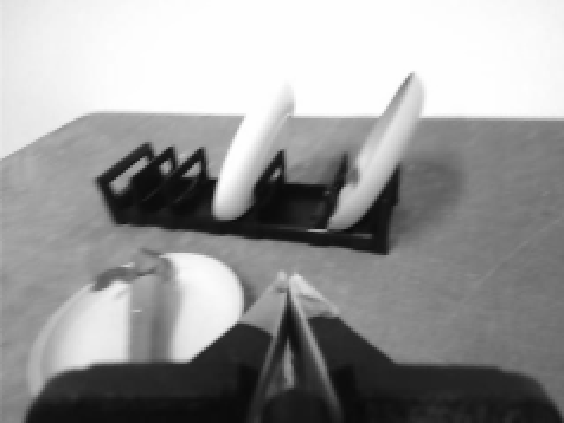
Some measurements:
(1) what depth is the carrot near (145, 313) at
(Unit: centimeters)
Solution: ~38.8 centimetres
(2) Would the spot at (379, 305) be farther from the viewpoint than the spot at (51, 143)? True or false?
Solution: false
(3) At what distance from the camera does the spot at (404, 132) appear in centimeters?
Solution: ~37.6 centimetres
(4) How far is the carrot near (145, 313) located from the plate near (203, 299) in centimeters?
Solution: ~6.5 centimetres
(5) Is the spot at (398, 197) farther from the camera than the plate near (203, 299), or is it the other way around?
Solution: the spot at (398, 197)
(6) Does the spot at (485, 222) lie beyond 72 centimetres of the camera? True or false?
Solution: false
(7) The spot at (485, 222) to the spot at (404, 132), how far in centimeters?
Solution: ~19.3 centimetres
